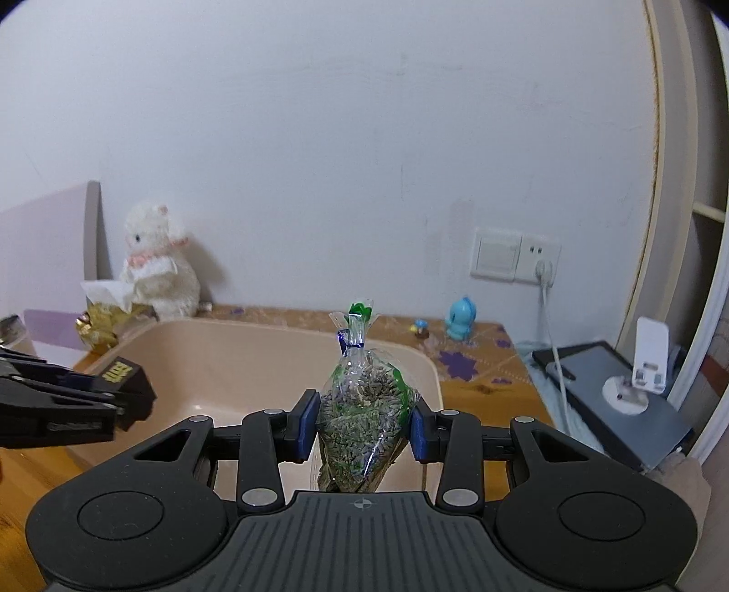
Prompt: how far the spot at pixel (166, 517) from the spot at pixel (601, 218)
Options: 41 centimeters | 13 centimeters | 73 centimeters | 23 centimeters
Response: 73 centimeters

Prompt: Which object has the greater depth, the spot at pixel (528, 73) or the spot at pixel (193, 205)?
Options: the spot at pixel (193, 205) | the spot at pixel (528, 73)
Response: the spot at pixel (193, 205)

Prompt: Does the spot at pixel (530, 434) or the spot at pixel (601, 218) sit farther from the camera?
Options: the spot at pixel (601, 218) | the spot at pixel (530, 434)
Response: the spot at pixel (601, 218)

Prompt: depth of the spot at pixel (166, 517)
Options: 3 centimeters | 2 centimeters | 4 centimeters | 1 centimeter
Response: 4 centimeters

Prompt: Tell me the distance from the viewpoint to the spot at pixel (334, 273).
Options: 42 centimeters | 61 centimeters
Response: 61 centimeters

